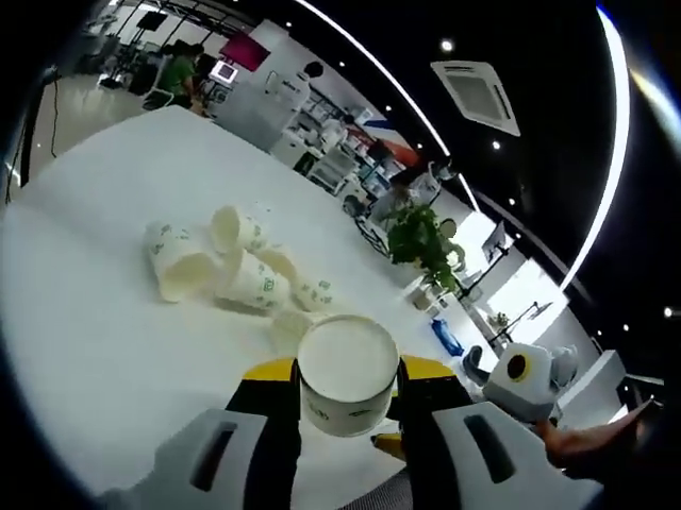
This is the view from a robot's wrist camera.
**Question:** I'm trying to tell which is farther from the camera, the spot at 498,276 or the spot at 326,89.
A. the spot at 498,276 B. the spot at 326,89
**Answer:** A

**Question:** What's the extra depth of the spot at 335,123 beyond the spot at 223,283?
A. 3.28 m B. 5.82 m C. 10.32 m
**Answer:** A

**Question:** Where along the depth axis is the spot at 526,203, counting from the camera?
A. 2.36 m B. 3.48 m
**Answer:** B

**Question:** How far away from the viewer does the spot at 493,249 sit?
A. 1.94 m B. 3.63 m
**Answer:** A

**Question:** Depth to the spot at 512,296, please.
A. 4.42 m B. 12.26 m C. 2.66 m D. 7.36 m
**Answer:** A

